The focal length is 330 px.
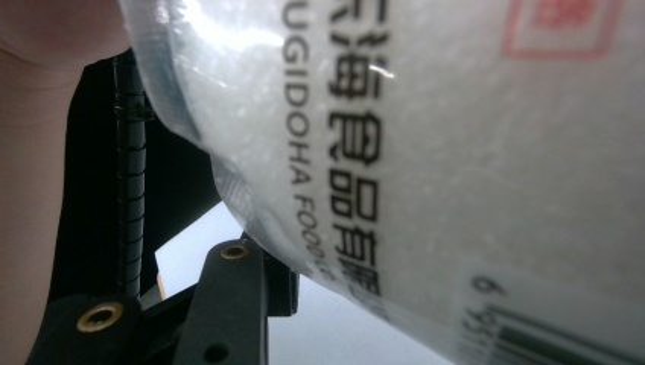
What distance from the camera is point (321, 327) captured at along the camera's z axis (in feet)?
0.79

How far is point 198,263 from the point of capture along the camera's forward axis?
0.35 meters

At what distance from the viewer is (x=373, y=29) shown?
0.136ft

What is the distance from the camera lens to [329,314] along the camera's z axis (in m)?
0.24

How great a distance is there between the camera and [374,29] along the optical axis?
41mm

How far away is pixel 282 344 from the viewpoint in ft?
0.80

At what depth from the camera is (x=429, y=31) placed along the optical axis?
0.127 ft

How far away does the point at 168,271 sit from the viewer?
1.179 ft

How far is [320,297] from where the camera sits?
0.26 metres
